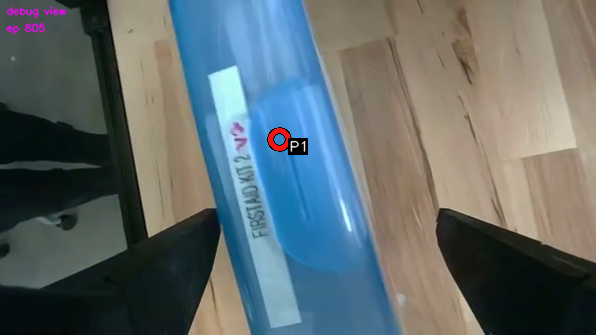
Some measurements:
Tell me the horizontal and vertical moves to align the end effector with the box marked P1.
left: 2cm, then up: 3cm

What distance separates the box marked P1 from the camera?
8cm

